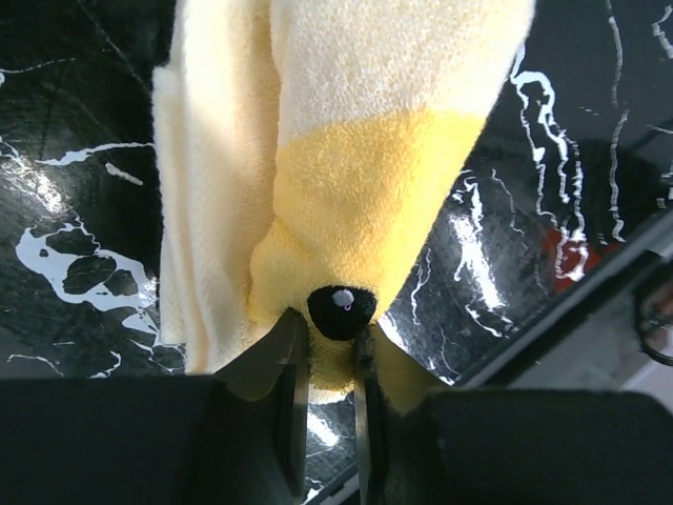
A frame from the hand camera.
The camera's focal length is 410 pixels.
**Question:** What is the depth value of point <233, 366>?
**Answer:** 8.4cm

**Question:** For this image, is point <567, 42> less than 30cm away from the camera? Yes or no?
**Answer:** yes

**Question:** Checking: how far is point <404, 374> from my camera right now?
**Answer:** 8.0cm

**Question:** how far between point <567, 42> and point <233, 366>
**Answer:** 18.7cm

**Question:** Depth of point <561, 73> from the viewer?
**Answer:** 17.8cm

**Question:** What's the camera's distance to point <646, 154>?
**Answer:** 22.8cm

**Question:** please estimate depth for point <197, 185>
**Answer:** 11.0cm

